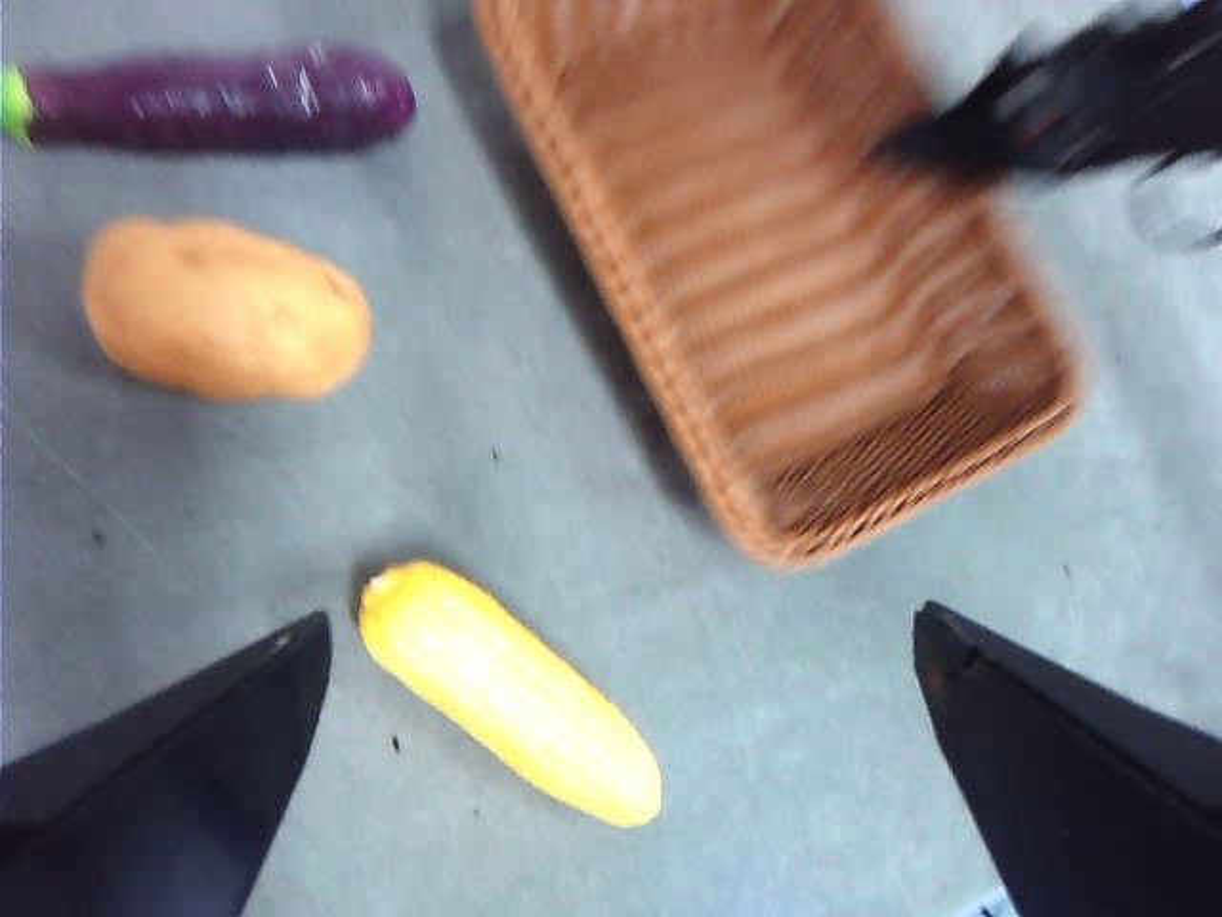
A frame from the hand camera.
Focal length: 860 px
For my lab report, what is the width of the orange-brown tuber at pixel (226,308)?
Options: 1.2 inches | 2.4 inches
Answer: 2.4 inches
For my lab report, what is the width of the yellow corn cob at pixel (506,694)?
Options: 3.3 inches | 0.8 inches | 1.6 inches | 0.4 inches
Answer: 1.6 inches
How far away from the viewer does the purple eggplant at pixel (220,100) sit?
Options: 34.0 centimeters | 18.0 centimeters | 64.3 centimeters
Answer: 34.0 centimeters
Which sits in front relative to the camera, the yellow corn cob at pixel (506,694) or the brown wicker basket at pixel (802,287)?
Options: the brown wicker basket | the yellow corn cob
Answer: the yellow corn cob
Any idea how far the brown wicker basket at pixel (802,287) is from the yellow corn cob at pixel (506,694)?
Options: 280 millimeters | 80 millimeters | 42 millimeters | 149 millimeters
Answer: 280 millimeters
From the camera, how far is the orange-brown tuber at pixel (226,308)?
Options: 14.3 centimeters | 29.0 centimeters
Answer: 29.0 centimeters
